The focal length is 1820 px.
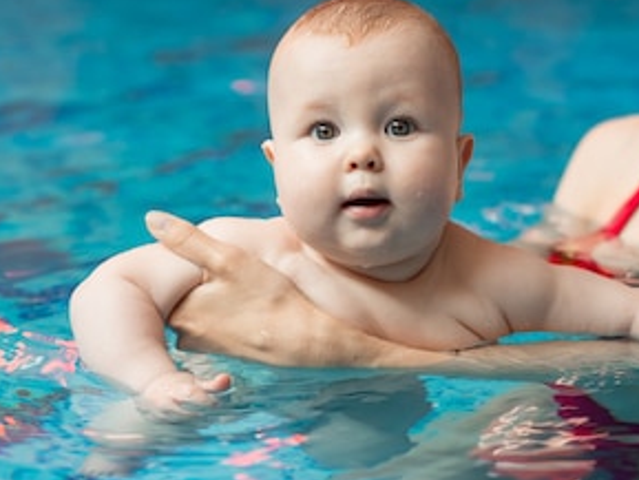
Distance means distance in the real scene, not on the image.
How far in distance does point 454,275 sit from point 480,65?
366 centimetres

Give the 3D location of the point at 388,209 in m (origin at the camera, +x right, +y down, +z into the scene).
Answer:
(0.09, -0.04, 2.38)

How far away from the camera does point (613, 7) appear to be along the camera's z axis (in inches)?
295

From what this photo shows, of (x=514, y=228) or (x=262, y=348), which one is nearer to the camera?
(x=262, y=348)

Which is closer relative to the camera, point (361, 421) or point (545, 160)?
point (361, 421)

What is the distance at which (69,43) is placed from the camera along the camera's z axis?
6.74 meters

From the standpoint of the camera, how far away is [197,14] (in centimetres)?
741

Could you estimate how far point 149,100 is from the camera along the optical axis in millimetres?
5617

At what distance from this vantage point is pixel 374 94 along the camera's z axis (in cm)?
233

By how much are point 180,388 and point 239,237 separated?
1.19 feet

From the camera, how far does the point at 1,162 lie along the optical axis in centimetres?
473

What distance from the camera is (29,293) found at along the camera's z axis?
11.4 ft

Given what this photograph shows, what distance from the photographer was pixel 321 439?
2471 mm

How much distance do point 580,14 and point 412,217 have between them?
5.10 meters

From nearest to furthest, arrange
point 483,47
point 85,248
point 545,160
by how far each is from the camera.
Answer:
point 85,248, point 545,160, point 483,47

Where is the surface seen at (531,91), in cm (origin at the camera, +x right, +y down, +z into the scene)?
(68, -47, 576)

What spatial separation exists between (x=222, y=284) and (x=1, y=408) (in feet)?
1.51

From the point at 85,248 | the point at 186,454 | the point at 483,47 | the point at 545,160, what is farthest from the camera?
the point at 483,47

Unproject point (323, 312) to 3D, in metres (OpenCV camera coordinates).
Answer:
(0.01, 0.10, 2.56)

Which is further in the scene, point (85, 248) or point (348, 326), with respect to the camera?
point (85, 248)

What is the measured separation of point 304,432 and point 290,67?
0.50 m

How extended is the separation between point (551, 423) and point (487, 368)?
12cm

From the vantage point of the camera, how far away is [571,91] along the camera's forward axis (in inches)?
228
